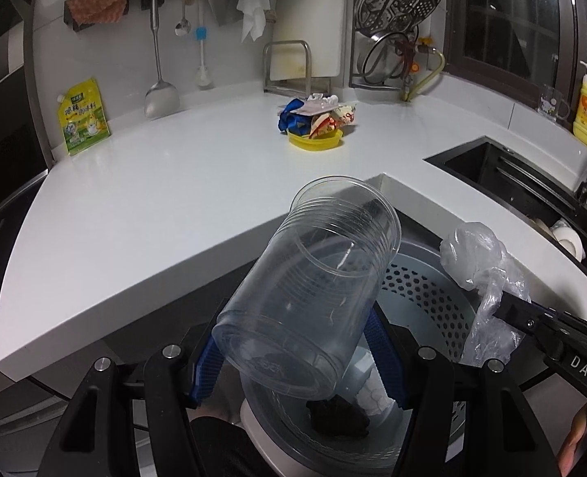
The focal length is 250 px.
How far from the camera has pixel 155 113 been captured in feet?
1.678

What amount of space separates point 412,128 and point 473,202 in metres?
0.282

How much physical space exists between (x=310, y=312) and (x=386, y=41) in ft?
2.159

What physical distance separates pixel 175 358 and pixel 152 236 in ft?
0.516

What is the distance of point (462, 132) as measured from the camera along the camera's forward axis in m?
0.490

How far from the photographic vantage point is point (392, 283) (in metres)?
0.323

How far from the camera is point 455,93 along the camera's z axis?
571mm

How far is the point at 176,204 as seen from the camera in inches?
9.05

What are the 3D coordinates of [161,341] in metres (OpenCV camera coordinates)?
(-0.137, 0.106, 0.217)

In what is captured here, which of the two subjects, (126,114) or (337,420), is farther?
(126,114)

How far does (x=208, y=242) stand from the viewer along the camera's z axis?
189 millimetres

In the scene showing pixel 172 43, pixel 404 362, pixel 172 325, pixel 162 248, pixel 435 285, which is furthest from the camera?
pixel 172 43

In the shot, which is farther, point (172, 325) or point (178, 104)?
point (178, 104)

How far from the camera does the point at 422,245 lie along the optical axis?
27.6 centimetres

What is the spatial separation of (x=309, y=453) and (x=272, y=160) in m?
0.303

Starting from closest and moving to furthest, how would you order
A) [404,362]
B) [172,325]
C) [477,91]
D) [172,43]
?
1. [404,362]
2. [172,325]
3. [172,43]
4. [477,91]

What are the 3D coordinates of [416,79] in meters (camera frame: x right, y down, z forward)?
(0.405, -0.530, 0.637)

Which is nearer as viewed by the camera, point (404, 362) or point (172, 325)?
point (404, 362)

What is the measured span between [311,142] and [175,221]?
0.201 m

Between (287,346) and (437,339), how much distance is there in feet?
1.021

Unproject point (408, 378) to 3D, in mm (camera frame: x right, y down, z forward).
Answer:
(36, 44, 64)

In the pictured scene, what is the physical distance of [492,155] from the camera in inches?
18.71

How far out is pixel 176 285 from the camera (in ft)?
0.599
